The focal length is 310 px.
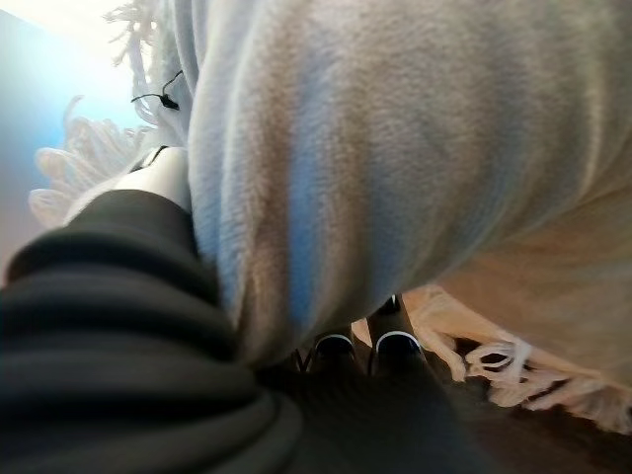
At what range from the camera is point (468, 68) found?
6.1 centimetres

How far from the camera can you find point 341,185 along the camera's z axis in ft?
0.198

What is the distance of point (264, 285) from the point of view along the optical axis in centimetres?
6.3

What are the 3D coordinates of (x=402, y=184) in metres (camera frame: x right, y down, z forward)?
(0.022, -0.007, 0.063)

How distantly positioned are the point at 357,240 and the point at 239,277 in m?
0.026

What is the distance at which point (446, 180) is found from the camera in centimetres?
6.4

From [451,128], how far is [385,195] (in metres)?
0.018

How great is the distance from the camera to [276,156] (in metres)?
0.060

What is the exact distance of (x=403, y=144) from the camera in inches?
2.42

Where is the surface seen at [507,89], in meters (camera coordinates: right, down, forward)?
(0.042, -0.026, 0.062)

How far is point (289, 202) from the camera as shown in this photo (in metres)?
0.062

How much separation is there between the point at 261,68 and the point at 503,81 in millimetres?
48

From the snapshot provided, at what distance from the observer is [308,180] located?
6.0 cm

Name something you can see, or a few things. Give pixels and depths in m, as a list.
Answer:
- cushion (395, 138): 0.061 m
